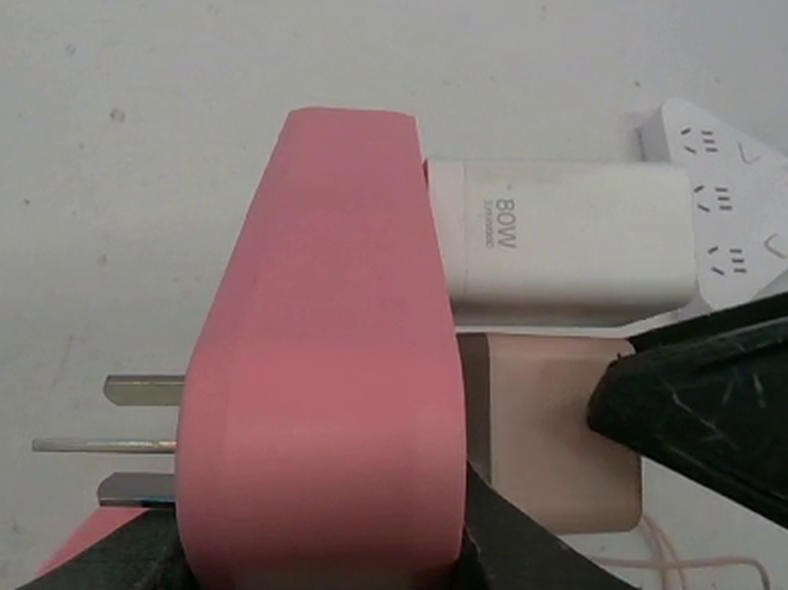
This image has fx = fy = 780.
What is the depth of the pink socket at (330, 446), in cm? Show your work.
Real size ≈ 3.1 cm
Edges: (177, 446), (465, 446)
Apparent size = 465 - 177 = 288 px
Depth = focal length * real size / apparent size = 780 * 3.1 / 288 = 8.4 cm
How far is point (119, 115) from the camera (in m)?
0.400
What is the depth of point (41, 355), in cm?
34.2
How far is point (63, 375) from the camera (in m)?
0.342
